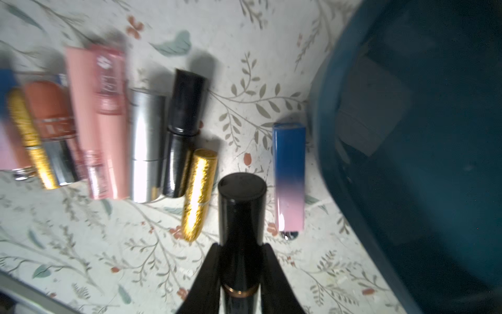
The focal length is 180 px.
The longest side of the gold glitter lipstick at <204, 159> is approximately 7 cm.
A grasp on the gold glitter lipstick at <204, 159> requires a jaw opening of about 2 cm.
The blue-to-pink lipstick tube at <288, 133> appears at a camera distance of 10 cm.
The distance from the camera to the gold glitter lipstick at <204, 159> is 12 cm.
